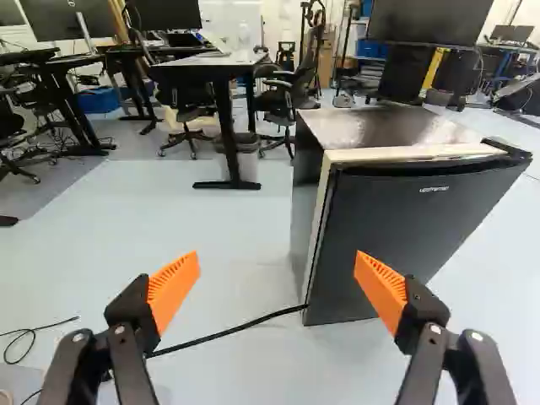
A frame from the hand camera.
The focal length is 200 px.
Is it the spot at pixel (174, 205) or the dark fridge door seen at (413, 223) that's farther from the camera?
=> The spot at pixel (174, 205).
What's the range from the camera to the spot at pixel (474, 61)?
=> About 3.07m.
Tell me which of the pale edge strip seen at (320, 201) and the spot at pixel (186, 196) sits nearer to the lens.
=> The pale edge strip seen at (320, 201).
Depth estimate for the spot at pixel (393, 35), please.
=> About 3.12m.
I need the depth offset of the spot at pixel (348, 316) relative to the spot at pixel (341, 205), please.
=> About 0.43m.
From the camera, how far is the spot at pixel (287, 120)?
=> About 1.79m.
